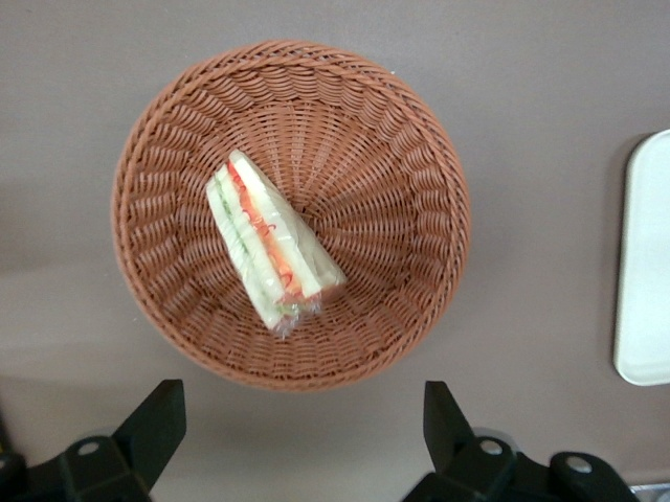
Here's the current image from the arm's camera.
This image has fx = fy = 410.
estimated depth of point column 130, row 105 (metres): 0.352
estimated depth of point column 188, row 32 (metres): 0.337
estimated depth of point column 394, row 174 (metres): 0.363
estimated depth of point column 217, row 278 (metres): 0.387
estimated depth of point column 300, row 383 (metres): 0.371
